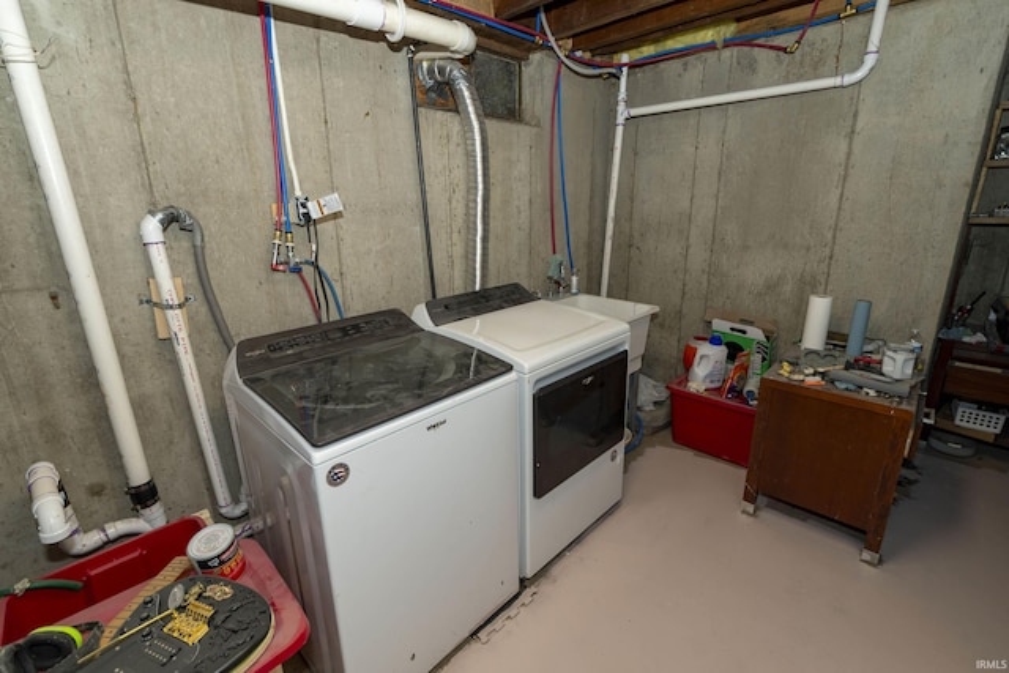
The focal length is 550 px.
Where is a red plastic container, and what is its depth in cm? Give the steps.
Pixel: (711, 423)
Edges: (666, 386), (749, 448)
Span in pixels = sqrt((749 - 666)^2 + (448 - 386)^2) = 104 px
Real span: about 47.0 cm
Depth = focal length * real span / span in pixels = 550 * 47.0 / 104 = 248.6 cm
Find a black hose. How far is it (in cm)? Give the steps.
Pixel: (201, 262)
Edges: (172, 205), (234, 347)
Span in pixels = sqrt((234 - 172)^2 + (347 - 205)^2) = 155 px
Real span: about 41.4 cm
Depth = focal length * real span / span in pixels = 550 * 41.4 / 155 = 146.9 cm
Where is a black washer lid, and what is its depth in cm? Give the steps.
Pixel: (358, 374)
Edges: (242, 377), (510, 364)
Span in pixels = sqrt((510 - 242)^2 + (377 - 364)^2) = 268 px
Real span: about 73.5 cm
Depth = focal length * real span / span in pixels = 550 * 73.5 / 268 = 150.8 cm
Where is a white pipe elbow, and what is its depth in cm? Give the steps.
Pixel: (103, 536)
Edges: (62, 549), (145, 522)
Span in pixels = sqrt((145 - 62)^2 + (549 - 522)^2) = 87 px
Real span: about 23.5 cm
Depth = focal length * real span / span in pixels = 550 * 23.5 / 87 = 148.6 cm
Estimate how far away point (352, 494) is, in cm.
121.4
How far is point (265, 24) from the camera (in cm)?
155.7
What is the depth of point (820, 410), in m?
1.867
